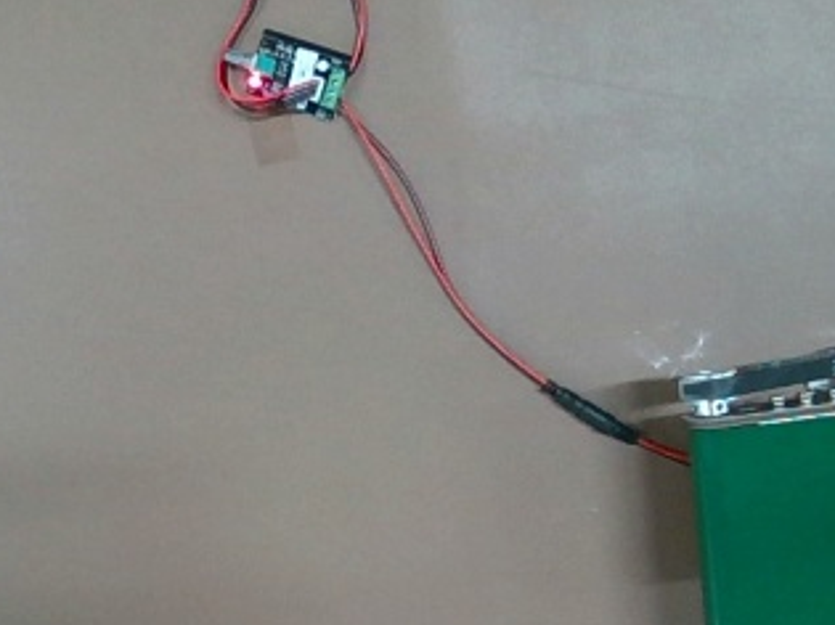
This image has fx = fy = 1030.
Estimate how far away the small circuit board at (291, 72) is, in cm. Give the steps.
Real size ~ 5.0 cm
Edges: (253, 60), (344, 90)
Apparent size = sqrt((344 - 253)**2 + (90 - 60)**2) = 96 px
Depth = focal length * real size / apparent size = 1030 * 5.0 / 96 = 53.6 cm
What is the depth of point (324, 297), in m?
0.566
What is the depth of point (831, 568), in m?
0.511
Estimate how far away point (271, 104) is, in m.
0.546
